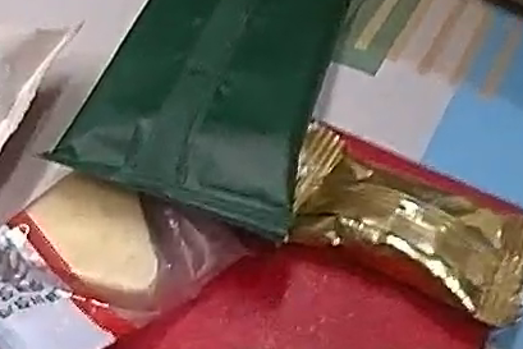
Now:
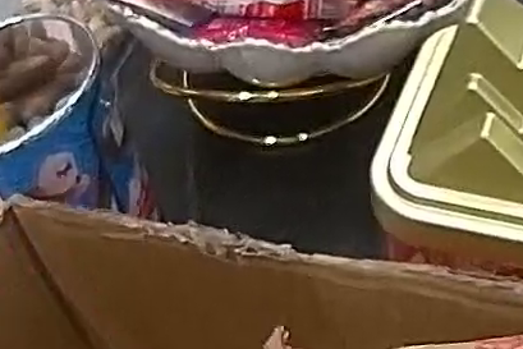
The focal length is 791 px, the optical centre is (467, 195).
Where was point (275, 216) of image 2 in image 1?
out of view
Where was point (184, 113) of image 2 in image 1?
out of view
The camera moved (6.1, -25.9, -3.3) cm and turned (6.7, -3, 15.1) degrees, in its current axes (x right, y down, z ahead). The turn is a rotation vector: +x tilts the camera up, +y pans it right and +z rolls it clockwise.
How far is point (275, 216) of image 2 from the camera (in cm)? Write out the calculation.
Match in image 1: out of view, so can't triangulate
Estimated depth ≈ 44.1 cm
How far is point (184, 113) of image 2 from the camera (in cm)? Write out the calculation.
Match in image 1: out of view, so can't triangulate
Estimated depth ≈ 49.0 cm
